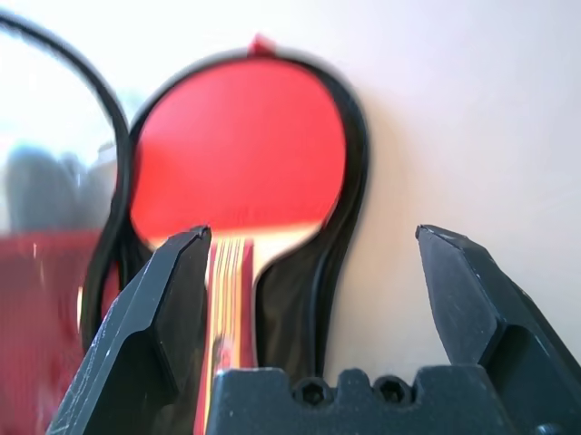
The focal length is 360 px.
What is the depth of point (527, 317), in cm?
7.7
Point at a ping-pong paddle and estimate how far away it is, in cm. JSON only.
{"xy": [241, 147], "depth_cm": 23.3}
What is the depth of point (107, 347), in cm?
7.4
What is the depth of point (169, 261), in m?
0.099
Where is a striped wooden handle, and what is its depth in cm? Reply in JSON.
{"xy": [231, 298], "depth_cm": 18.8}
